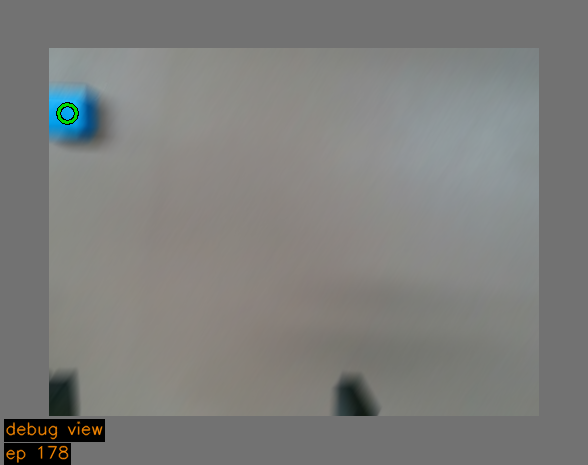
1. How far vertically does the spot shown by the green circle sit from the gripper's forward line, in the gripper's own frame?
Up: 15.2 cm.
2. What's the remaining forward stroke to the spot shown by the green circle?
Around 36.4 cm.
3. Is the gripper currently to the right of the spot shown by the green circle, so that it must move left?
Yes.
